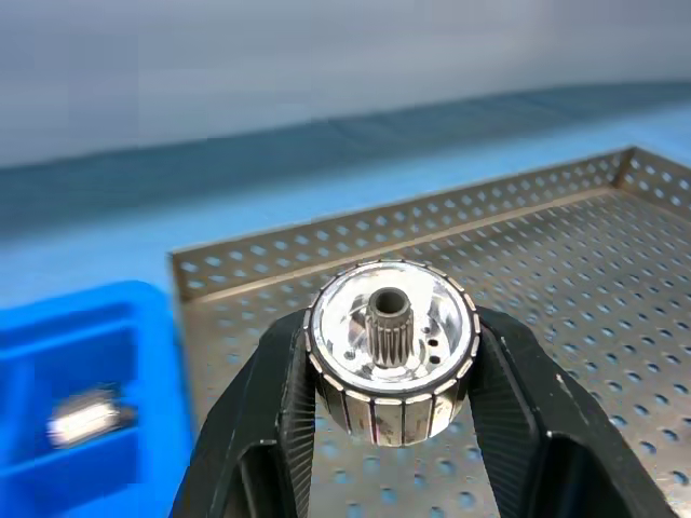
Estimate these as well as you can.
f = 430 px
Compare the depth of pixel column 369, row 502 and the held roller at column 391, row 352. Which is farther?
Looks like pixel column 369, row 502.
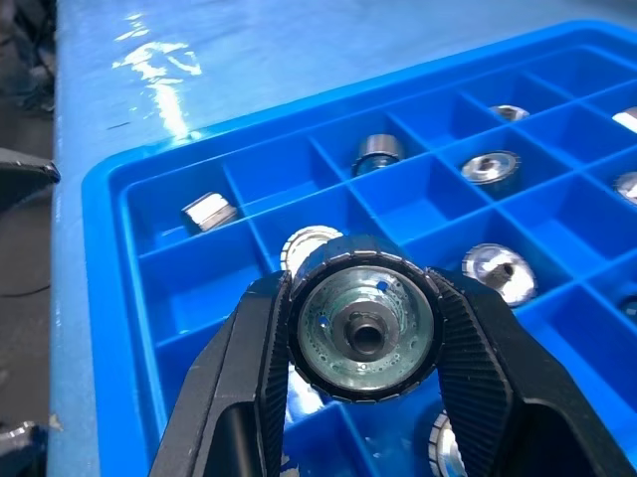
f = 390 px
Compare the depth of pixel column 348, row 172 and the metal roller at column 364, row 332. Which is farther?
Looks like pixel column 348, row 172.
